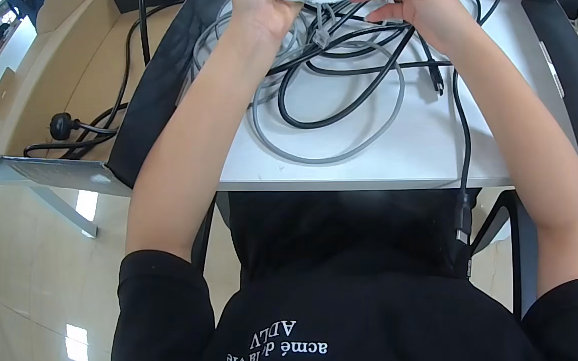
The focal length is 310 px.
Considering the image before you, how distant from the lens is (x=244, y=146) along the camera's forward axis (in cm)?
30.3

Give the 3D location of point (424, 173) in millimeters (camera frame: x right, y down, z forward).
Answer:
(127, -7, 272)

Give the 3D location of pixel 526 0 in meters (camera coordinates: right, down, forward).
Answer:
(0.394, -0.323, 0.353)

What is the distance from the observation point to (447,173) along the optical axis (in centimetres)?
26.7

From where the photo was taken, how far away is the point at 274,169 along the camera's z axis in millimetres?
290

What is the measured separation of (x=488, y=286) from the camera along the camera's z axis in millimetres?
861

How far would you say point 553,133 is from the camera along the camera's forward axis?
19.3 centimetres

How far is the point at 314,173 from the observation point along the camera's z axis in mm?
285

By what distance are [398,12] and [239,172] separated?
0.225m

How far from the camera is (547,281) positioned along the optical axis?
20.2cm

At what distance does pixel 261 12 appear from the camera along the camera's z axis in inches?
9.22

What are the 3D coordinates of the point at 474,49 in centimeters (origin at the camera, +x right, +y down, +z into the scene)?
(15.3, -11.4, 21.3)

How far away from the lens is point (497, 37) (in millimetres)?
332
